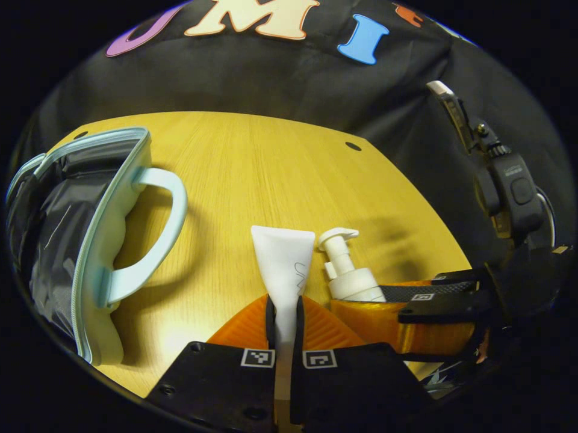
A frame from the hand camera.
[request] Tell me the distance from the viewpoint to point (x=298, y=92). Answer in a sentence.
[reply] Its depth is about 50.8 centimetres.
[request] Which object has the greater depth, point (x=244, y=132) or point (x=193, y=188)? Answer in a sentence.
[reply] Point (x=244, y=132) is the farther one.
[request] Point (x=430, y=265) — depth? Tell me briefly.
[reply] Somewhere near 25.9 centimetres.
[request] distance from camera to point (x=253, y=279)? Answer in a sentence.
[reply] Its depth is about 17.8 centimetres.
[request] Which of point (x=220, y=163) and point (x=259, y=204) is the camera farther from? Answer in a sentence.
[reply] Point (x=220, y=163) is more distant.
[request] Next, the distance between point (x=298, y=92) and point (x=244, y=132). Tell me briefly.
[reply] Best guess: 28.3 centimetres.
